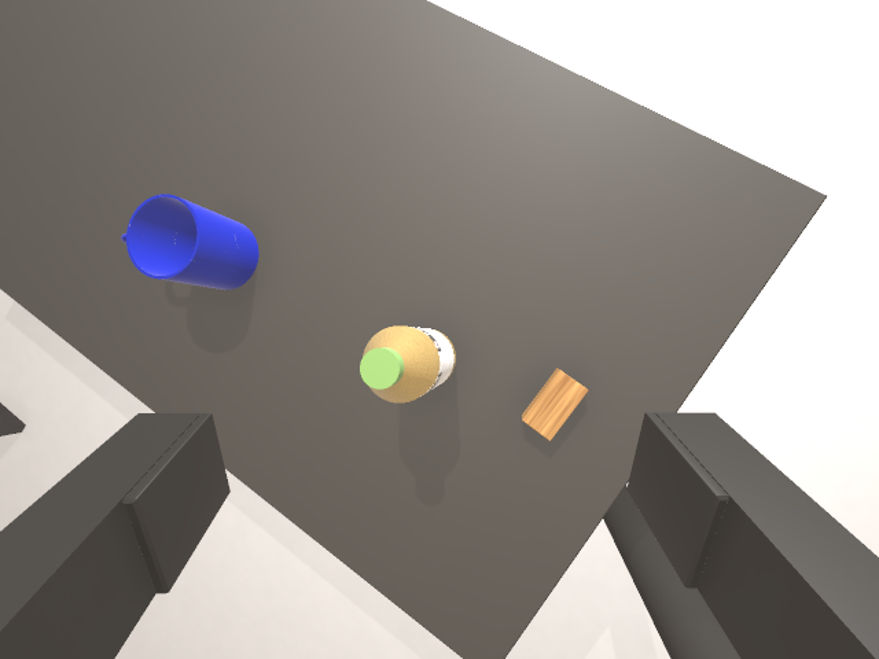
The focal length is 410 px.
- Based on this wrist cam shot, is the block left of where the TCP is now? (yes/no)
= No.
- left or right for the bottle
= left
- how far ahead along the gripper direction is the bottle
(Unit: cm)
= 20.4
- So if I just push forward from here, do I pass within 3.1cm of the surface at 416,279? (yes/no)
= No.
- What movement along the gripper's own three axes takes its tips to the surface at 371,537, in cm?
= 7.0 left, 32.9 down and 26.1 forward
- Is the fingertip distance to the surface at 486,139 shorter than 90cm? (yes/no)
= Yes.
